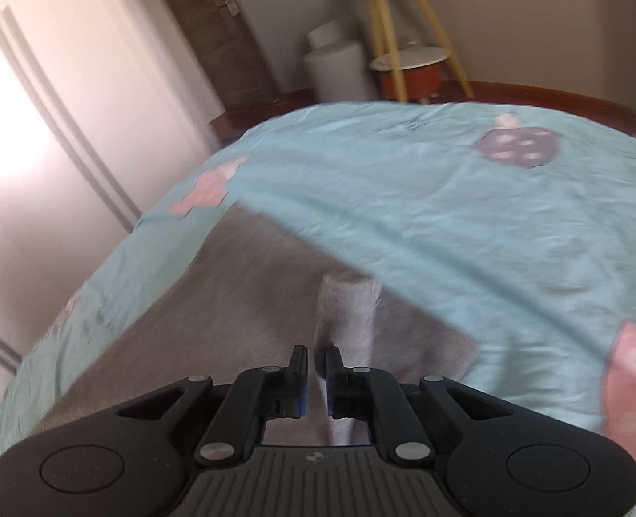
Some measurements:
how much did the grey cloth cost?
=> can't tell from a photo
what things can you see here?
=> a bed with a light blue sheet, grey cloth, a black gripper, yellow legs, a white cylinder, a brown door
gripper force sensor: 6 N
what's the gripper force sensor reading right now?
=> the gripper force sensor reads 6 N.
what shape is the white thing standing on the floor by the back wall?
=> roughly a cylinder
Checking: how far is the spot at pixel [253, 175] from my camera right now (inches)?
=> 17.1in.
